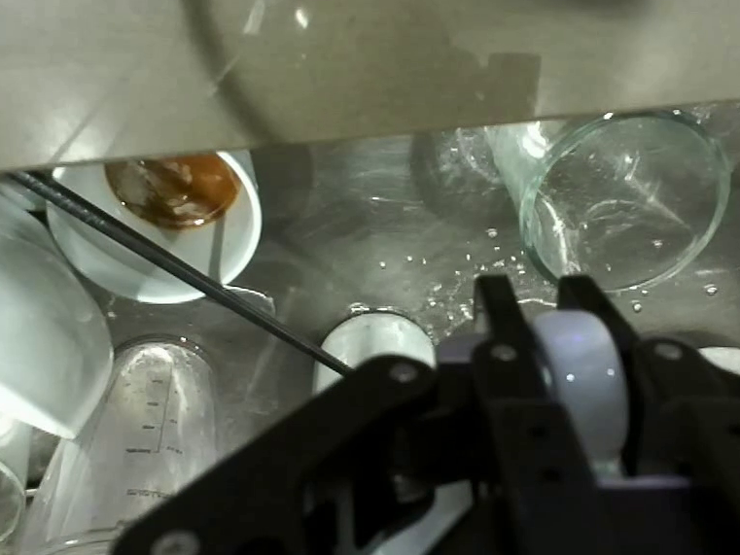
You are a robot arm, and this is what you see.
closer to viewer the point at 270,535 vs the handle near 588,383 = point at 270,535
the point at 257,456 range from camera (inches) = 4.0
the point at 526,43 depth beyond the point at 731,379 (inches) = 2.0
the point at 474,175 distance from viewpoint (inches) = 15.6
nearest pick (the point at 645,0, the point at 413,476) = point at 413,476
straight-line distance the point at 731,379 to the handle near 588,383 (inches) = 1.0
